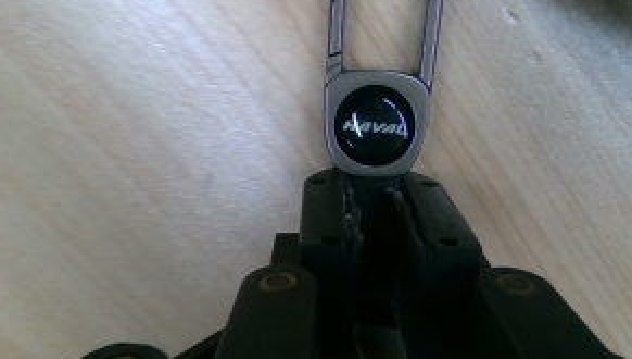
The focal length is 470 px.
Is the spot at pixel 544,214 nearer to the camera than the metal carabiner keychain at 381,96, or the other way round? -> The metal carabiner keychain at 381,96
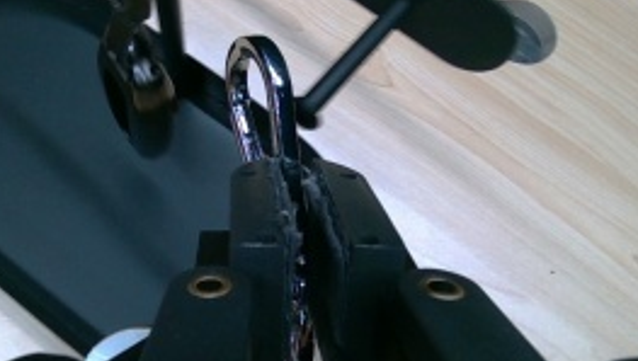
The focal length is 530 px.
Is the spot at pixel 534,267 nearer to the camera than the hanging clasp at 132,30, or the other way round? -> The hanging clasp at 132,30
